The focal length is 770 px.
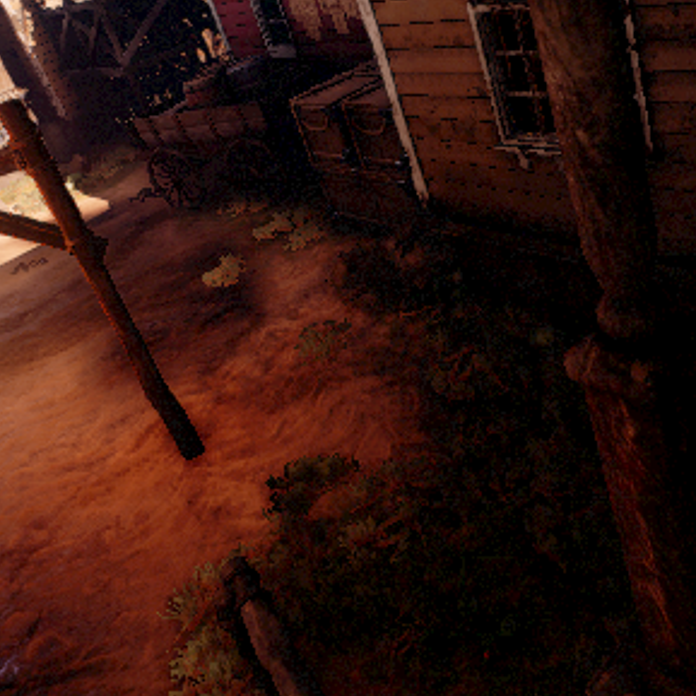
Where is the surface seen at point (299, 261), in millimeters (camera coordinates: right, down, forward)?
(-588, -1160, 10020)

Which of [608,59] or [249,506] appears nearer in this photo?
[608,59]

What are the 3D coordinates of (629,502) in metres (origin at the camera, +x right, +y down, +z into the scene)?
(0.95, 0.50, 2.59)

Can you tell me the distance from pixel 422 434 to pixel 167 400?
2225 millimetres

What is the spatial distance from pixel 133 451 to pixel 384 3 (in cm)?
474

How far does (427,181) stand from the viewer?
7.21 metres

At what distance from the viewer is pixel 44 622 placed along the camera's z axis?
6317mm

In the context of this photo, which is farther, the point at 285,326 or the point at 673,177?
the point at 285,326

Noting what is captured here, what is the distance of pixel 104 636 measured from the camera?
5.98m

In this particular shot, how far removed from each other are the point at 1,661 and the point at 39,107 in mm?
16682

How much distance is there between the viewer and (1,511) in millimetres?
7681

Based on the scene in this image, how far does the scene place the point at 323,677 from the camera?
502cm

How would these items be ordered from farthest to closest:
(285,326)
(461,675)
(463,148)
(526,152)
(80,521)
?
(285,326) > (80,521) > (463,148) > (526,152) > (461,675)

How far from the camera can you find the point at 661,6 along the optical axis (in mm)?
4287

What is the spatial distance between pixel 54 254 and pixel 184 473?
7.60m

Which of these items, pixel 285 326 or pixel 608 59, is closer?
pixel 608 59

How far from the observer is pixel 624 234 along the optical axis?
1995mm

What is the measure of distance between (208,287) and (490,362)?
4738mm

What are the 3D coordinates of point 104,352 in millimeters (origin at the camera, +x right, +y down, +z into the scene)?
(-2862, -10, 9686)

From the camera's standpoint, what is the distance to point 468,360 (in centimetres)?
707

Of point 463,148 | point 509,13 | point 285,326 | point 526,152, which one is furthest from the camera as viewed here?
point 285,326

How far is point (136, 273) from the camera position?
11.5 metres

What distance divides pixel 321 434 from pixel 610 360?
15.9 ft
